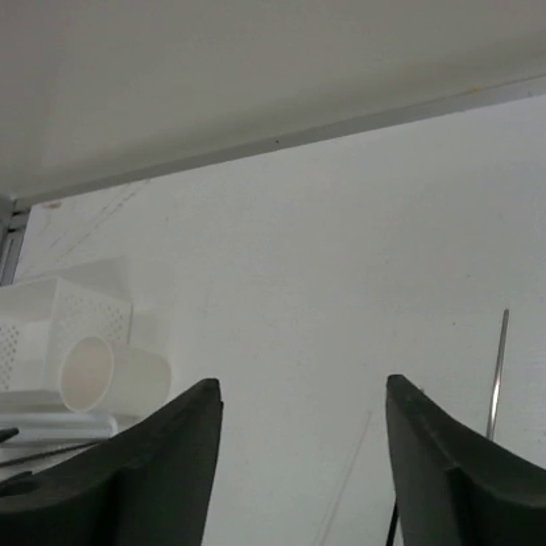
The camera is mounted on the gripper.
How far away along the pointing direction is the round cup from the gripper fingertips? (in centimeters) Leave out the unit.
18.7
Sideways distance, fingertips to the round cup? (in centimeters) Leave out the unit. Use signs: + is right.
-18.8
